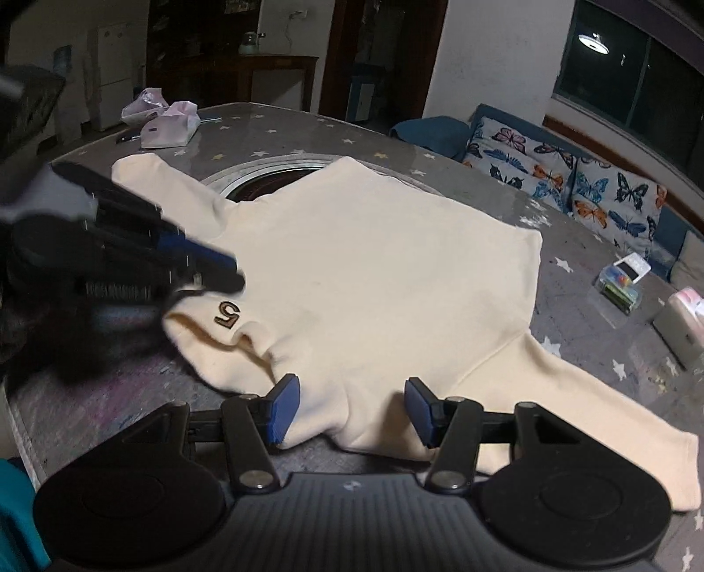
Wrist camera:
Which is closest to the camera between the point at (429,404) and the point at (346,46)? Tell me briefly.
It's the point at (429,404).
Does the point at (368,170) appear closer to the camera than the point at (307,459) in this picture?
No
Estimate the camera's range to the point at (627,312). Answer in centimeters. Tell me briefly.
Its depth is about 29.0 cm.
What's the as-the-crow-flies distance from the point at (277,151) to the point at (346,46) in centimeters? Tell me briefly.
Around 232.8 cm, point to point.
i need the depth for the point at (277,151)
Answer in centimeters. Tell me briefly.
44.7 cm or so.
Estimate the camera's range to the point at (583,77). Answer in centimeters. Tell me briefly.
156.6 cm.
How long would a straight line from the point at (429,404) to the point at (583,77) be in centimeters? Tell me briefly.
About 290.3 cm.
